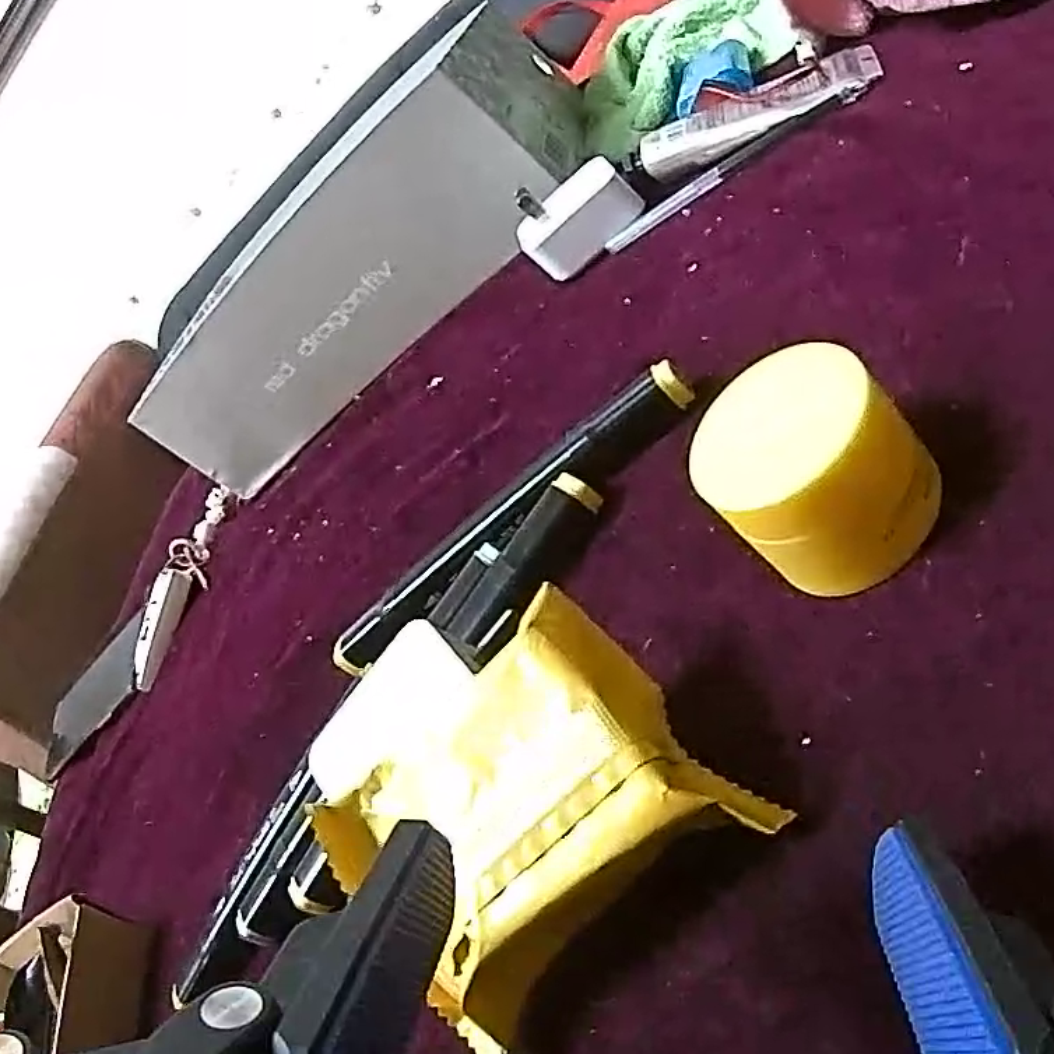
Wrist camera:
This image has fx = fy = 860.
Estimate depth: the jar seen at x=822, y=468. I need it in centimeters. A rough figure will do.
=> 14
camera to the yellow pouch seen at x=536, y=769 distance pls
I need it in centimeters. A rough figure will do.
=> 14
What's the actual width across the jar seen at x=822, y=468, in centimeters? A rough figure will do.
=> 5
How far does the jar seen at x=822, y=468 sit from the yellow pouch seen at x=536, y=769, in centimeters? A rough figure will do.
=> 7
